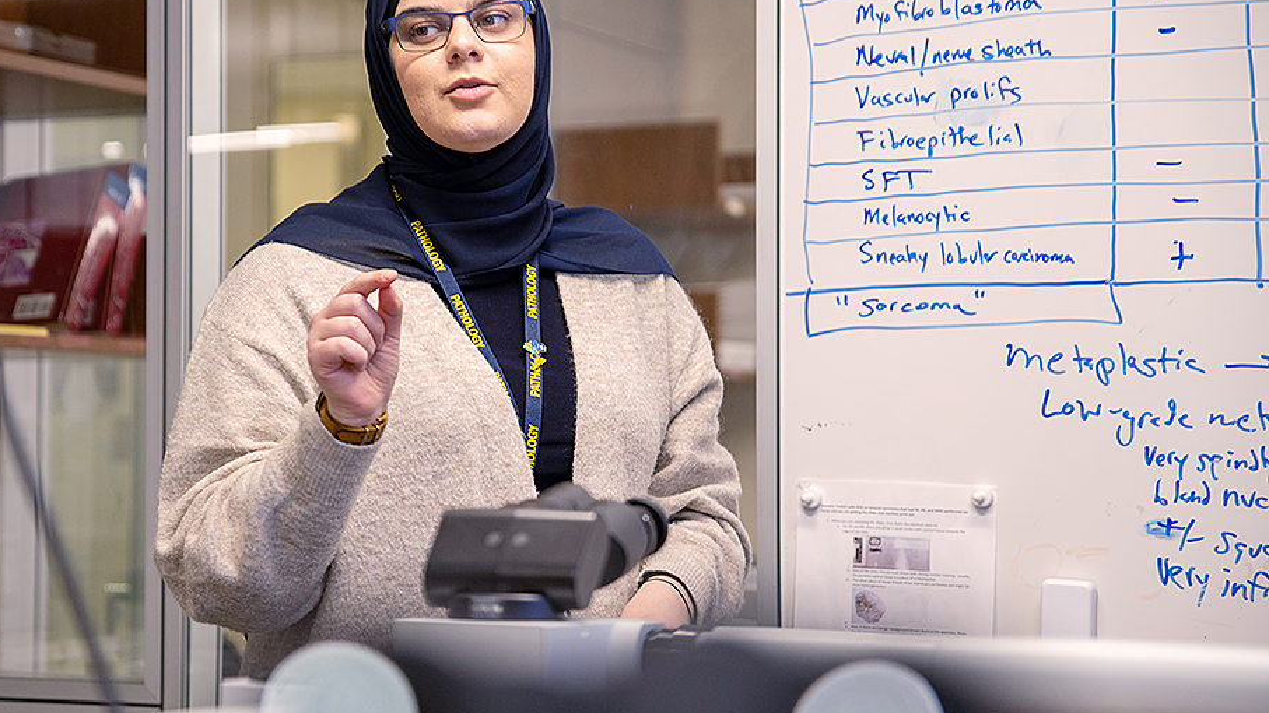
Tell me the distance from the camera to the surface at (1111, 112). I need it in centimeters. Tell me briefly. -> Approximately 185 centimetres.
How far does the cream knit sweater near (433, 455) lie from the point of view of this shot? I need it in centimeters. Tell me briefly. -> Close to 172 centimetres.
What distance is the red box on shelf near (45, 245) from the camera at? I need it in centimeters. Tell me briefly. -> 237 centimetres or so.
